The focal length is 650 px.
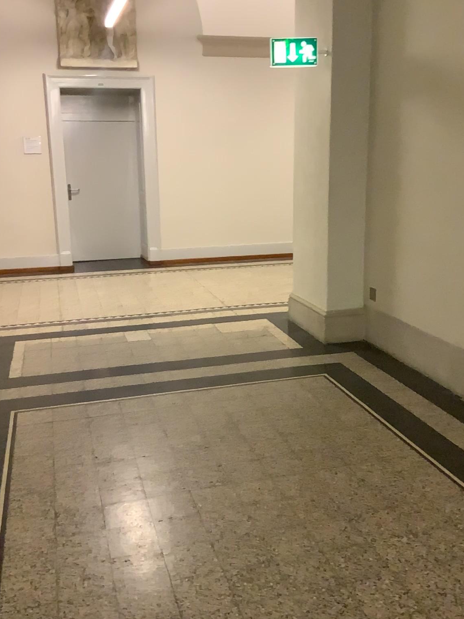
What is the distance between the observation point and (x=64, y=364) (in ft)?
15.4

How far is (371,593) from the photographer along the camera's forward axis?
2.34m

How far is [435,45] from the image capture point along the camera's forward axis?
158 inches

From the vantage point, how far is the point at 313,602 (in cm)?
231

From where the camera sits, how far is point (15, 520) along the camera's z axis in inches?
110

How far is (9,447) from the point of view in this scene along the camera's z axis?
3464 mm

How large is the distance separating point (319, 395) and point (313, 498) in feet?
4.13

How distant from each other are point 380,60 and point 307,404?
2602 millimetres

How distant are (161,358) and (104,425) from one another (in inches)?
46.7

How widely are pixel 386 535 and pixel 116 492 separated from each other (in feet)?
3.97

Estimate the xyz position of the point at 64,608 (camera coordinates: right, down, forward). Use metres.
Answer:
(-0.58, 1.03, 2.28)

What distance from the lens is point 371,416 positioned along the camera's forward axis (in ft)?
12.5

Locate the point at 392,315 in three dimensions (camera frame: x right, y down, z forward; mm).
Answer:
(1211, 48, 4877)

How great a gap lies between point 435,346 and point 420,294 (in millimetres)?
382

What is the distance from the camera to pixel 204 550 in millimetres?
2592

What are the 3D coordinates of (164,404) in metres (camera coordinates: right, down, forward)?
(-0.42, 0.58, 4.03)

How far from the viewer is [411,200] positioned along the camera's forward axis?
14.6 feet
